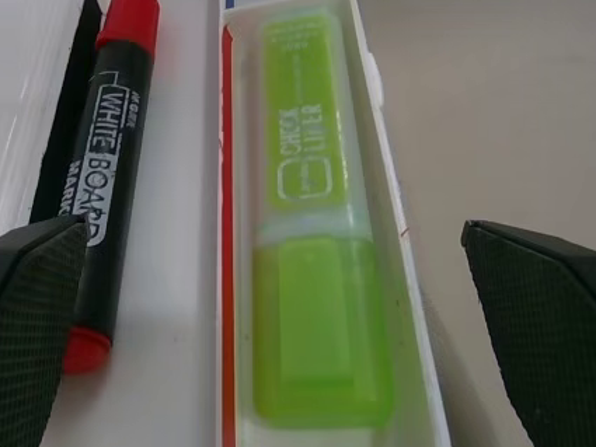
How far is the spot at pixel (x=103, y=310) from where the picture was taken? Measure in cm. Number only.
11.5
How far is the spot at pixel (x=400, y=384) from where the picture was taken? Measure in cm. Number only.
11.2
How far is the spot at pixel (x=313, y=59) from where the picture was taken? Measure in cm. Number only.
14.3
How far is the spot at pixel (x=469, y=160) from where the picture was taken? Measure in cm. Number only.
14.4
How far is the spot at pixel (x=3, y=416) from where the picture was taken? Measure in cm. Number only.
6.6
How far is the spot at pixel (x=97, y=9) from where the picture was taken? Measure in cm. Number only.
17.8
